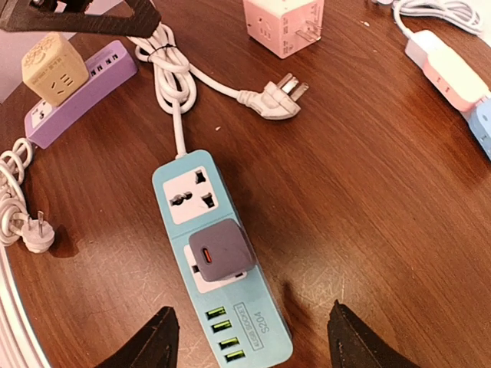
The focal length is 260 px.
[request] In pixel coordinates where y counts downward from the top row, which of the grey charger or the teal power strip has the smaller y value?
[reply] the grey charger
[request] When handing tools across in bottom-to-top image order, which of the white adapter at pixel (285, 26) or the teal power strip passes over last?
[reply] the white adapter
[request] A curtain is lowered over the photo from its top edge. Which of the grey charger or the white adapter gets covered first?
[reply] the white adapter
